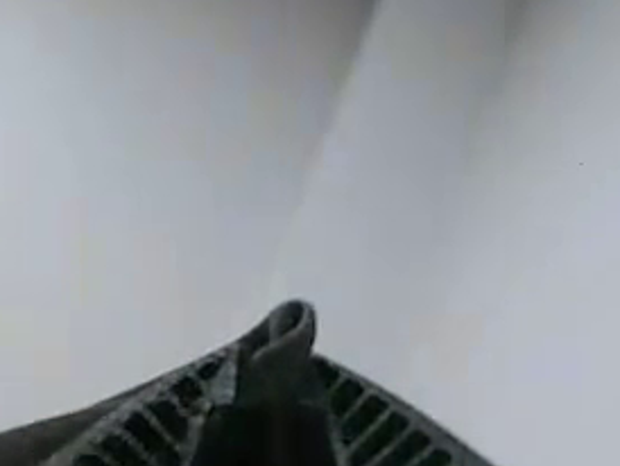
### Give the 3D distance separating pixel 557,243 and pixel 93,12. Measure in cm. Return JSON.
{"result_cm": 112}

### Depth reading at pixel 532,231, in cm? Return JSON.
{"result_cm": 144}

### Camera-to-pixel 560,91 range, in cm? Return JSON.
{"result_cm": 156}

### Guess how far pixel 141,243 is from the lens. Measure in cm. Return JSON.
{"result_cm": 193}

